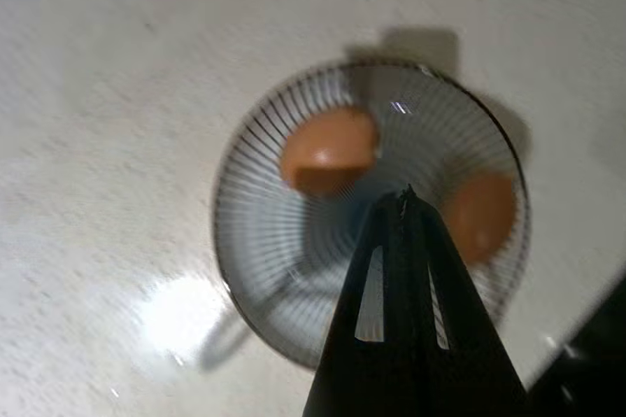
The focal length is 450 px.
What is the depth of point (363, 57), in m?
0.27
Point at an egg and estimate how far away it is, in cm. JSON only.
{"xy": [480, 205], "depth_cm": 24.1}
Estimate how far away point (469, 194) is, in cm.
24.5
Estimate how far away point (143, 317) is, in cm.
24.8
